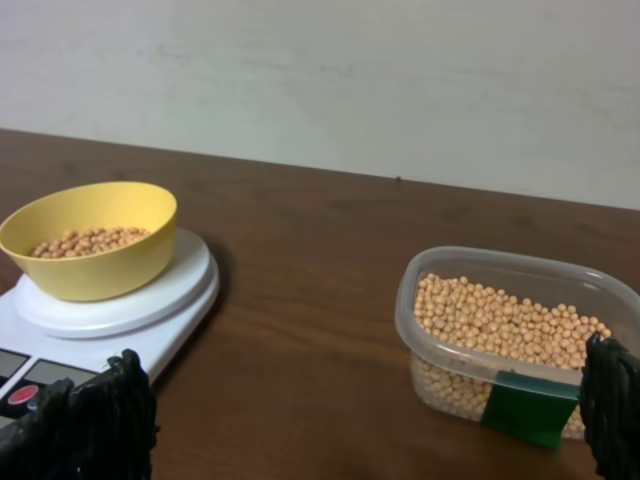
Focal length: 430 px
camera to the tub located at (430, 350) distance pls
Roughly is fine.
24 cm
camera to the spot at (514, 232) distance pls
Roughly is fine.
49 cm
camera to the green label located at (528, 410) distance pls
Roughly is fine.
24 cm
camera to the spot at (286, 334) distance pls
Roughly is fine.
35 cm
camera to the scale located at (134, 319) distance pls
Roughly is fine.
31 cm
camera to the bowl located at (94, 275) distance pls
Roughly is fine.
30 cm
What is the depth value of the spot at (259, 247)? Roughly is fine.
45 cm
Estimate the distance between the camera and the spot at (162, 128). Roughly is fine.
68 cm
